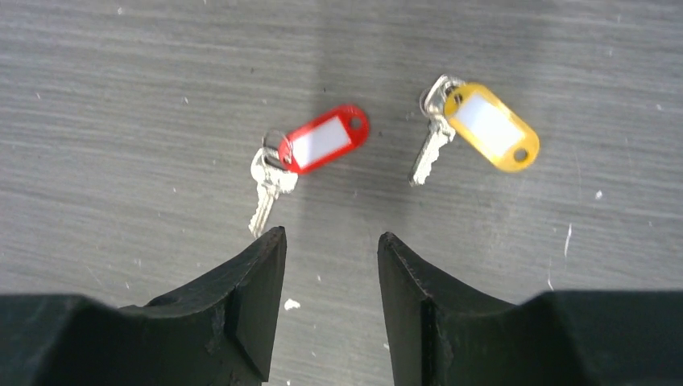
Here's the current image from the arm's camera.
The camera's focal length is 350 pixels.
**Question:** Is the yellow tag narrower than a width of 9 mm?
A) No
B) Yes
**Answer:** A) No

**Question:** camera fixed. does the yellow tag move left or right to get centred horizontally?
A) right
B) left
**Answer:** B) left

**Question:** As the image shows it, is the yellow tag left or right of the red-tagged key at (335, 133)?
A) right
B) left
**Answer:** A) right

